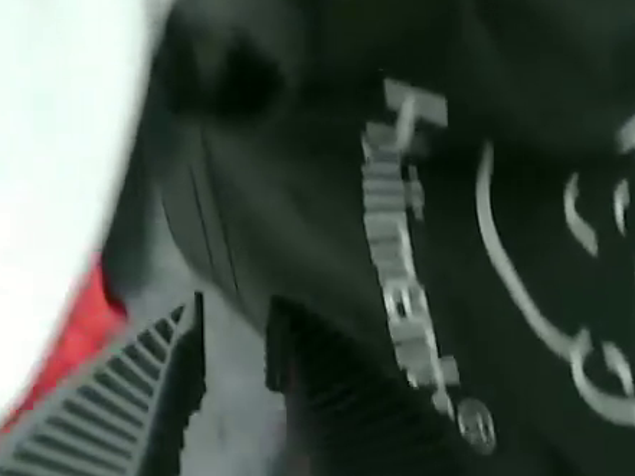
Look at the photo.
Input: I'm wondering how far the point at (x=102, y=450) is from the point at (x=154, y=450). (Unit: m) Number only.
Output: 0.007
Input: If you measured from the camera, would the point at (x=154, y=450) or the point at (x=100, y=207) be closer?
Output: point at (x=154, y=450)
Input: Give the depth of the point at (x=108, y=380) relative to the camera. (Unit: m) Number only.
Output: 0.102
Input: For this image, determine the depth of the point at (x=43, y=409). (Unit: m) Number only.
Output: 0.094
